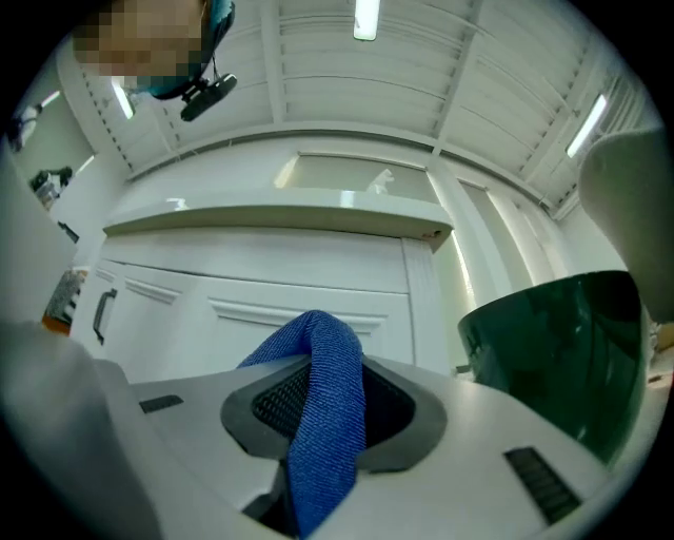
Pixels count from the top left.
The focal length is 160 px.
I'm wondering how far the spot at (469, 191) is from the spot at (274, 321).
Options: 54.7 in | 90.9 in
90.9 in
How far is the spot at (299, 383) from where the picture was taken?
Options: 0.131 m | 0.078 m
0.078 m
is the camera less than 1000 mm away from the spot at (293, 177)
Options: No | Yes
No
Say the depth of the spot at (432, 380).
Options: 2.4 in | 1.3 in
2.4 in
